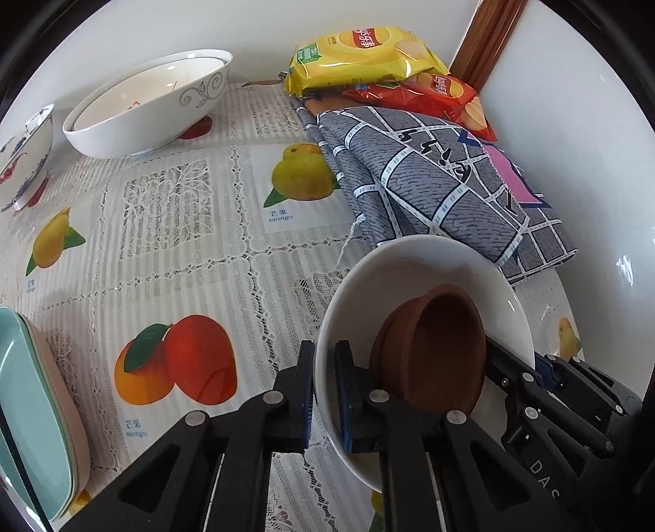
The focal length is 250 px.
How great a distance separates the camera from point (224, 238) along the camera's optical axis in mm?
159

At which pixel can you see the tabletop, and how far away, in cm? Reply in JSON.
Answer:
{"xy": [197, 254], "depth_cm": 15.1}

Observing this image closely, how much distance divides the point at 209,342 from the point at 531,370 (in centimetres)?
17.6

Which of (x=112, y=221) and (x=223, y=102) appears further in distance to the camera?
(x=223, y=102)

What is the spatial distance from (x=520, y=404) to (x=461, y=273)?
0.07 meters

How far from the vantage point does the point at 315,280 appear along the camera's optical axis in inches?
6.25

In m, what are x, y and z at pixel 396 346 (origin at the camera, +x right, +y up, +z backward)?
(0.030, -0.025, -0.098)

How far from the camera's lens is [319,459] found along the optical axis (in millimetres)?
117

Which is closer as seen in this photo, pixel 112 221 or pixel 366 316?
pixel 366 316

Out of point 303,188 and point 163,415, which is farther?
point 303,188

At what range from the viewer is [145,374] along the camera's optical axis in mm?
115

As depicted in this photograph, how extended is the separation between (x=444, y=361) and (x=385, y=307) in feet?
0.15

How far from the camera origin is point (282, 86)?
26.8 cm

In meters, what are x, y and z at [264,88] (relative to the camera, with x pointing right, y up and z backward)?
(-0.080, 0.267, -0.259)

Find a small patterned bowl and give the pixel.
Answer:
[25,156]

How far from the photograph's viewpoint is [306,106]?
234 millimetres

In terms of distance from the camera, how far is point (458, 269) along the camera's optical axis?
12.1 centimetres

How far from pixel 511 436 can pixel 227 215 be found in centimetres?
20.8

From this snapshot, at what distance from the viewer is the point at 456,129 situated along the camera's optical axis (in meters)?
0.20
